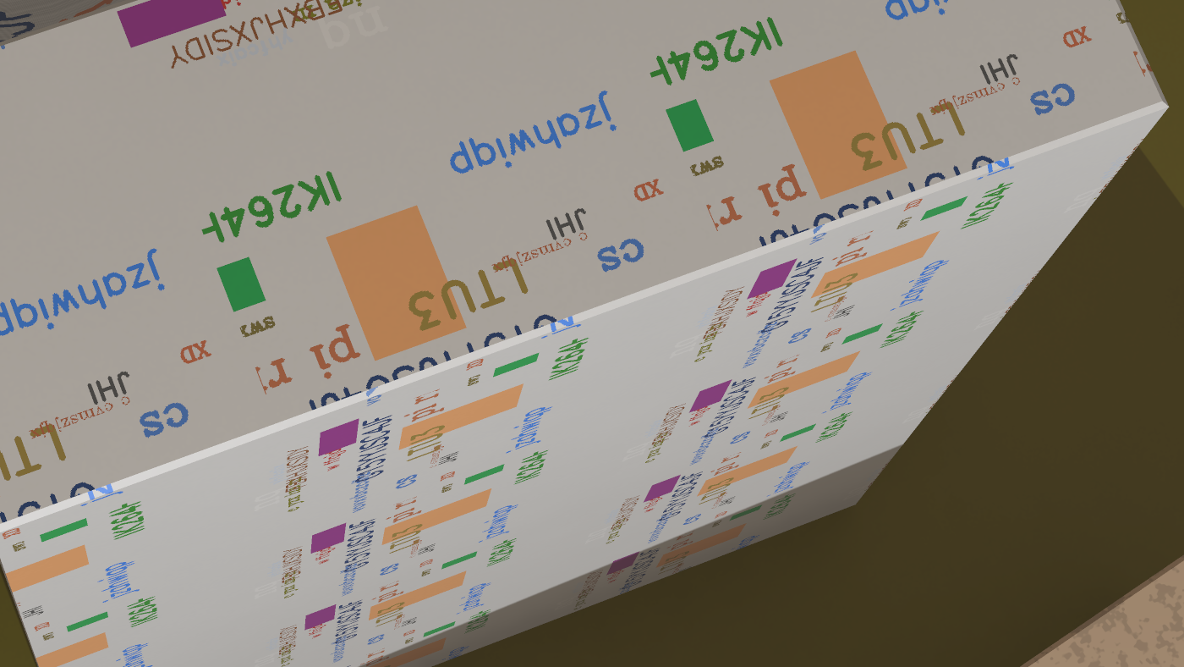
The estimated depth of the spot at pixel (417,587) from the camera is 52.8 cm.
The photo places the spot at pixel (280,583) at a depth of 48.0 cm.
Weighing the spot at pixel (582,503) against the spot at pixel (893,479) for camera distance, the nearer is the spot at pixel (582,503).
